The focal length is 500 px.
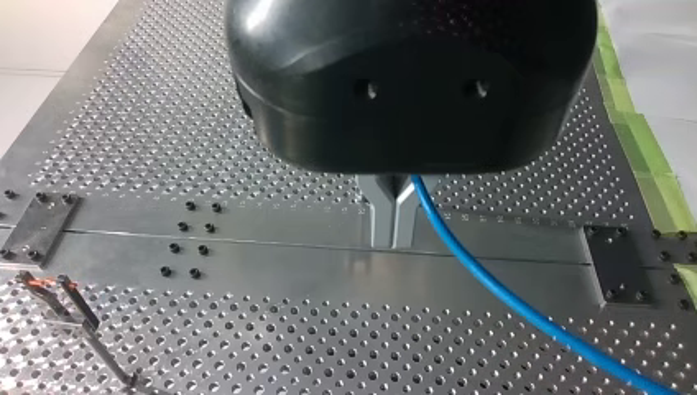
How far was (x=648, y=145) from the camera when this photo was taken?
0.659 m

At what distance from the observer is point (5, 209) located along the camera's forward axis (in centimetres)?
56.8

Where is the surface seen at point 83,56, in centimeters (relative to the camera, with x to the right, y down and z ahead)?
(-41.4, -23.8, 76.5)

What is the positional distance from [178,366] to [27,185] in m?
0.319

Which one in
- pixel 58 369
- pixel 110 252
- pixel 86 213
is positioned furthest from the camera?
pixel 86 213

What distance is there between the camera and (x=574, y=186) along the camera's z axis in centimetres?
60.8

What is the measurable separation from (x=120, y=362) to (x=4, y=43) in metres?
1.837

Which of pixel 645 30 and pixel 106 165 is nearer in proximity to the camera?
pixel 106 165

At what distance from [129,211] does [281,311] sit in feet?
0.737

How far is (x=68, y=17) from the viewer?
168.4 centimetres

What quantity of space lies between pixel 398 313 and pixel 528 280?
0.143 metres

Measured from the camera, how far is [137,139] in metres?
0.650

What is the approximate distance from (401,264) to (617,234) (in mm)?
244

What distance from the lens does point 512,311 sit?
49.5cm

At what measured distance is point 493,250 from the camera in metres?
0.544

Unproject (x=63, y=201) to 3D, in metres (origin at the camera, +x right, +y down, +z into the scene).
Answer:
(-0.332, -0.013, 0.572)

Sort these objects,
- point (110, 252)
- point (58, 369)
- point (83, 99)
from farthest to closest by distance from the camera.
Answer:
point (83, 99) > point (110, 252) > point (58, 369)

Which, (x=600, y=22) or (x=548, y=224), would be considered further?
(x=600, y=22)

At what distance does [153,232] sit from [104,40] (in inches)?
16.58

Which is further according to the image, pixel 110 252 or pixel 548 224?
pixel 548 224

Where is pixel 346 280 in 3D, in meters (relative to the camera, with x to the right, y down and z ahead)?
(-0.008, 0.070, 0.516)

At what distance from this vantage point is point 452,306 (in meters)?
0.498

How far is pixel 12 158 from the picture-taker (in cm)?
62.1
